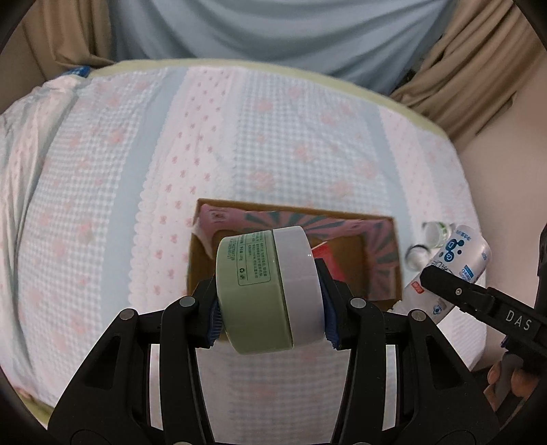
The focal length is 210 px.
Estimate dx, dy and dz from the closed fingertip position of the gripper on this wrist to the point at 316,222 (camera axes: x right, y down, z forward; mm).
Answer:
(66, -21, 180)

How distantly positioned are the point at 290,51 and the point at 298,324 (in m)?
0.891

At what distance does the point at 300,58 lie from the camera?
677 millimetres

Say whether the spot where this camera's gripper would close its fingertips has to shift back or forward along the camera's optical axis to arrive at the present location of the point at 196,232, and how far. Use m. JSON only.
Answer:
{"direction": "forward", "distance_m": 0.116}

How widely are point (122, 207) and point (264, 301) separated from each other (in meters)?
0.361

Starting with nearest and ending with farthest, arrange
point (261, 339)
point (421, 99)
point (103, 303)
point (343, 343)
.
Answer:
1. point (343, 343)
2. point (261, 339)
3. point (103, 303)
4. point (421, 99)

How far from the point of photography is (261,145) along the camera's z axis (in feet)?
1.367

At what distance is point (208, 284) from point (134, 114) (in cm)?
48.7

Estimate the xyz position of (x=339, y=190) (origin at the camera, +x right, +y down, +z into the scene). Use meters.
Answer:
(0.140, -0.048, 0.421)

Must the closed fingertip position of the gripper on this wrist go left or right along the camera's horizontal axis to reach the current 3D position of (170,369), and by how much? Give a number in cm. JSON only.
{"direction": "left", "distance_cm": 3.0}

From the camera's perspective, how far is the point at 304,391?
10.50 inches

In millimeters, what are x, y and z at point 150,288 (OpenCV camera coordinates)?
(-198, 121, 284)

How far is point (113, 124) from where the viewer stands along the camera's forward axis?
360mm

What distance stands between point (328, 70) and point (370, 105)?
0.313 m

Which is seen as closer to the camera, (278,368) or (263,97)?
(278,368)

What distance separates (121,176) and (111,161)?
0.168 feet

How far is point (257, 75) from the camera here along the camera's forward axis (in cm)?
49.4

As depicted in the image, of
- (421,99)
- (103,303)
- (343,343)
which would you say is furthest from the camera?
(421,99)

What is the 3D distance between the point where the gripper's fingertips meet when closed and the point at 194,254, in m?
0.147

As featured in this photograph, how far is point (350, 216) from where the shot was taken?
299mm

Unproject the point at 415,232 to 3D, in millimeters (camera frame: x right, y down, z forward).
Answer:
(349, 46, 425)

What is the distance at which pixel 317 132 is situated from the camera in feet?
1.506

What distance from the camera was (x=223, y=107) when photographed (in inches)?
16.88

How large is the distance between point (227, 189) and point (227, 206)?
0.371 ft

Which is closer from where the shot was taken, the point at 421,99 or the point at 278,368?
the point at 278,368

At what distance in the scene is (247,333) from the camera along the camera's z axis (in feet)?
0.272

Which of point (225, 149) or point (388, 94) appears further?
point (388, 94)
